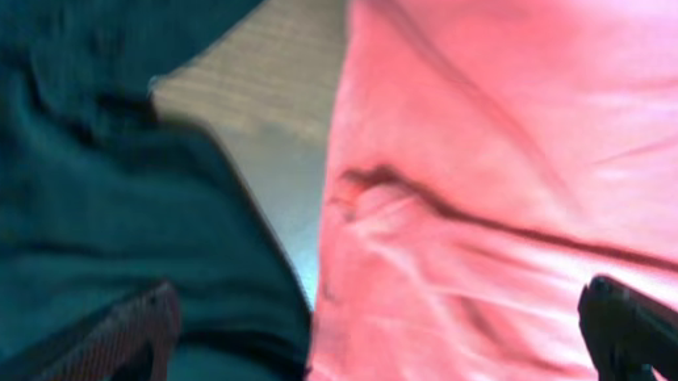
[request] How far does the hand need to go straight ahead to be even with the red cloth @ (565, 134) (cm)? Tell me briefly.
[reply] Roughly 19.2 cm ahead of the tips.
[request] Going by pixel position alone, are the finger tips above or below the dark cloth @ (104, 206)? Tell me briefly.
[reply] In the picture, the finger tips are below the dark cloth @ (104, 206).
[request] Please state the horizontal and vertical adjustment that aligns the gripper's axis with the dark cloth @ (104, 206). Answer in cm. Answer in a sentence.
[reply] It's 18.8 cm left and 9.1 cm down in the gripper's frame.
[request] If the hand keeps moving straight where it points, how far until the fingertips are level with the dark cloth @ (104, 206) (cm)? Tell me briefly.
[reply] Approx. 17.1 cm.
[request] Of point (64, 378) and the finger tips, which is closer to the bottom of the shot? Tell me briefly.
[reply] Point (64, 378) is closer to the bottom edge than the finger tips.
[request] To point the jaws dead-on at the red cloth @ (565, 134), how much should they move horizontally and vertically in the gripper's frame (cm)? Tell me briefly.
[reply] The gripper should go 12.6 cm right and 4.6 cm down.
